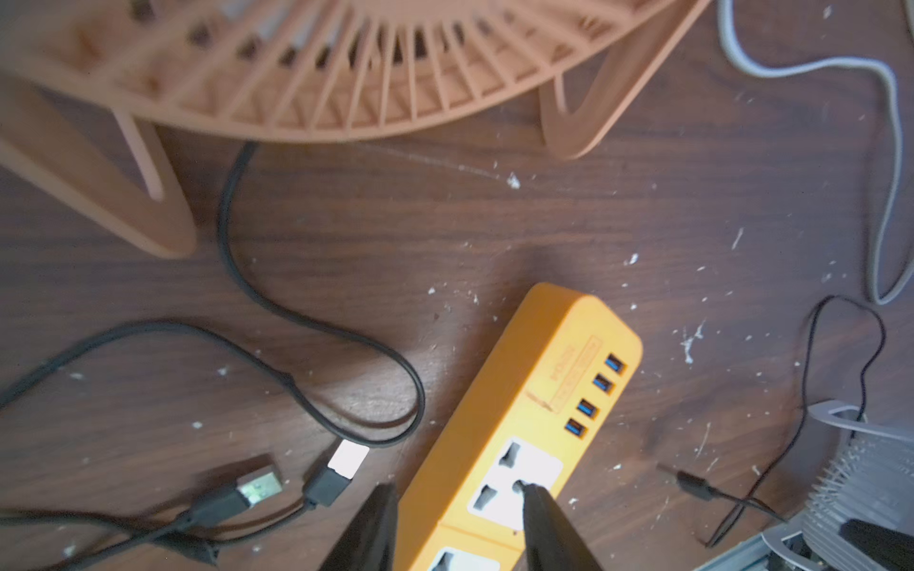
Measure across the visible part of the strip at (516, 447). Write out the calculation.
Real span ≈ 5.8 cm
Opposite edges: (455, 409), (568, 479)
Span in the image = √((568 - 455)² + (479 - 409)²) = 133 px
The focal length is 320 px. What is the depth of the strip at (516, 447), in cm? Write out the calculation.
Distance from the camera = focal length × real span / span in the image = 320 × 5.8 / 133 = 14.0 cm
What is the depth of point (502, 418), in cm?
12.9
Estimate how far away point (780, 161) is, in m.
0.20
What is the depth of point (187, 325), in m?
0.11
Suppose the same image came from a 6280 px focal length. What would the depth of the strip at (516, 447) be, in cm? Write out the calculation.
Distance from the camera = focal length × real span / span in the image = 6280 × 5.8 / 133 = 273.9 cm
